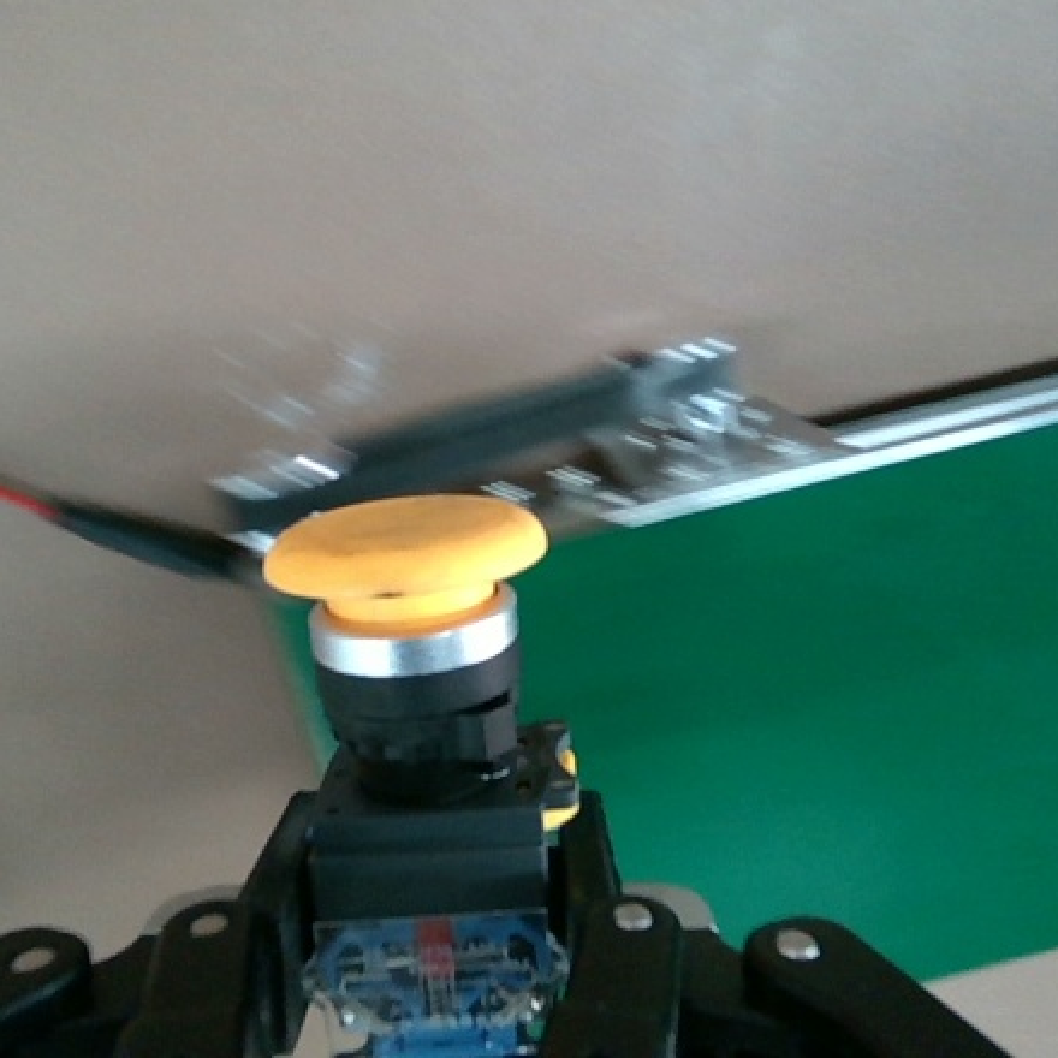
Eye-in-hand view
[INFO] length of the yellow-capped button near x=397, y=563: 1.5 inches
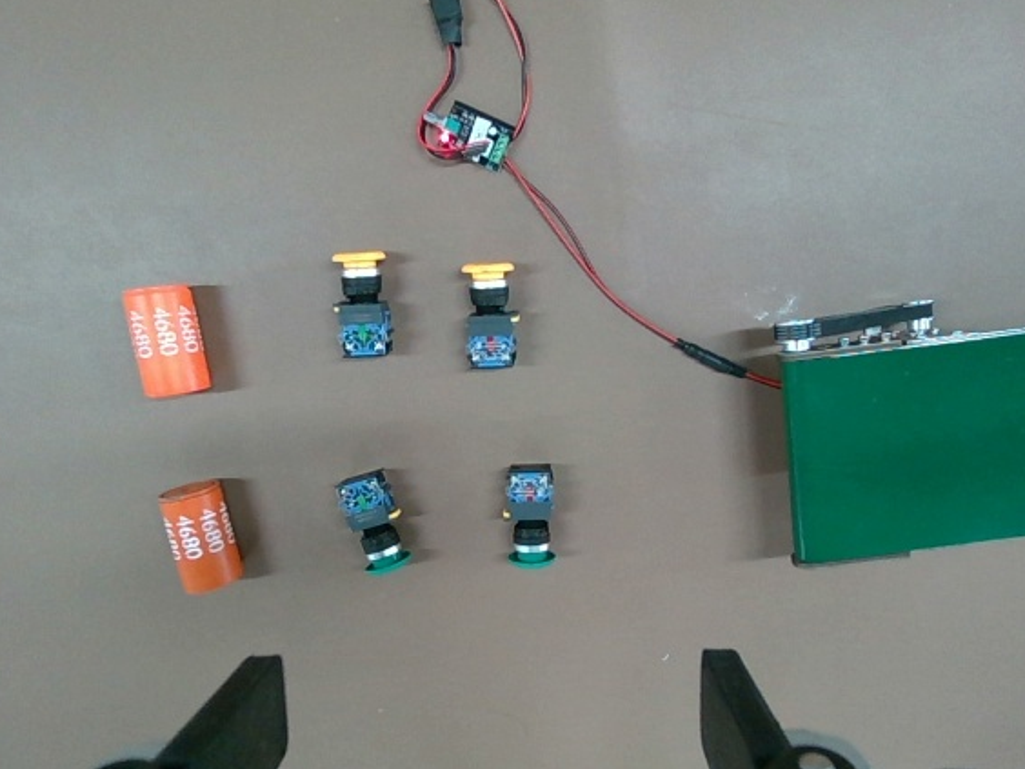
[INFO] length of the orange cylinder near x=159, y=311: 3.1 inches
